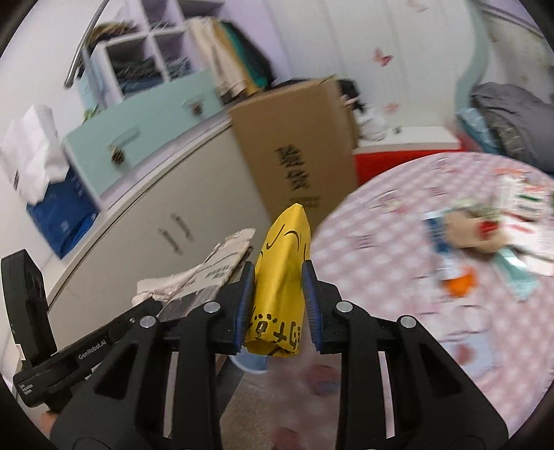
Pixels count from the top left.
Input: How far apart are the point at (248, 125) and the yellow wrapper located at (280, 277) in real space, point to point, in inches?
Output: Roughly 33.7 inches.
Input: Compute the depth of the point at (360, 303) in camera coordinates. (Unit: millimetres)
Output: Roughly 173 millimetres.
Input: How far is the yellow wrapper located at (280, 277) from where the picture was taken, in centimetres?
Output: Roughly 10.9 centimetres.
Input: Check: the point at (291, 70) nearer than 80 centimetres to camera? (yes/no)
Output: No.
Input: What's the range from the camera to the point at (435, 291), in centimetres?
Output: Roughly 14.8 centimetres.
